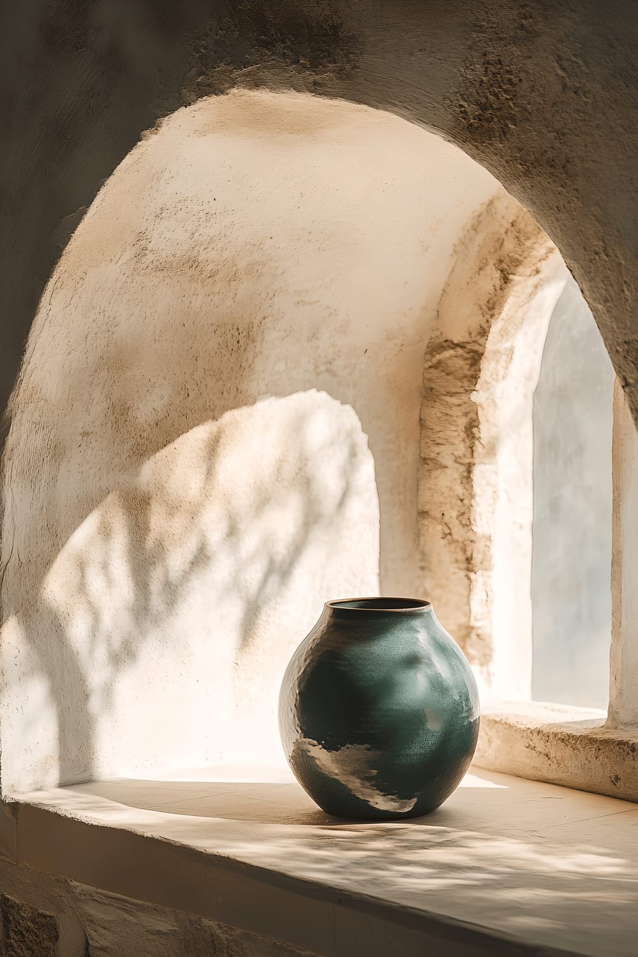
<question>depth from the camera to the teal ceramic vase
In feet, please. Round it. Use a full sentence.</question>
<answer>From the viewpoint of this photo, the teal ceramic vase is 7 feet away.</answer>
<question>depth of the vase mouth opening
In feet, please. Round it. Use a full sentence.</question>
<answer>From the viewpoint of this photo, the vase mouth opening is 8 feet away.</answer>
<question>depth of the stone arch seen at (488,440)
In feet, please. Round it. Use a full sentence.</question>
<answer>From the viewpoint of this photo, the stone arch seen at (488,440) is 8 feet away.</answer>
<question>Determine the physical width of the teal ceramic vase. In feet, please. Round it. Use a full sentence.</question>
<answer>The teal ceramic vase has a width of 1 foot.</answer>
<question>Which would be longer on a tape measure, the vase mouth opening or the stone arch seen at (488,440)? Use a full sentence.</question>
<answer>Of the vase mouth opening and the stone arch seen at (488,440), the one you would call bigger is the stone arch.</answer>
